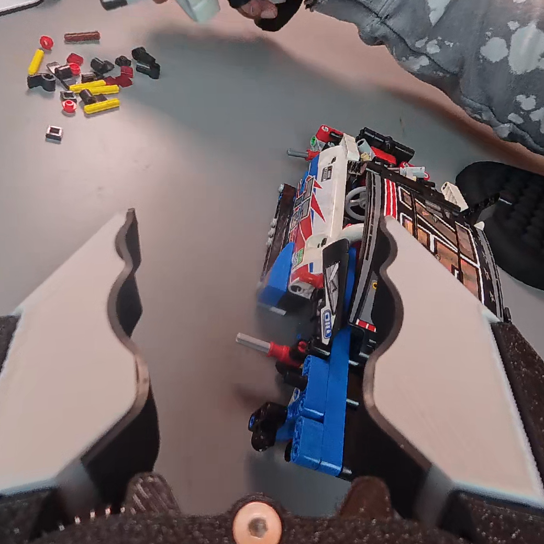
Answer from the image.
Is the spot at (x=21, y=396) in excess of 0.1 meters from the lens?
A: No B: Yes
A
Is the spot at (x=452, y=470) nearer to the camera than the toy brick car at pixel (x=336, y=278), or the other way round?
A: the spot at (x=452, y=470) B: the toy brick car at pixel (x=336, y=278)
A
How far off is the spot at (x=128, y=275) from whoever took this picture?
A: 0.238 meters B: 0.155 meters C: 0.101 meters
C
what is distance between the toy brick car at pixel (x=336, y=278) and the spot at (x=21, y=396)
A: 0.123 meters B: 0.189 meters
A
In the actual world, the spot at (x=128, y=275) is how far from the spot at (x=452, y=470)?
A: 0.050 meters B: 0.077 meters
B
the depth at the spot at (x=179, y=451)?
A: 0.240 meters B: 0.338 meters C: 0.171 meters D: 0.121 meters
C
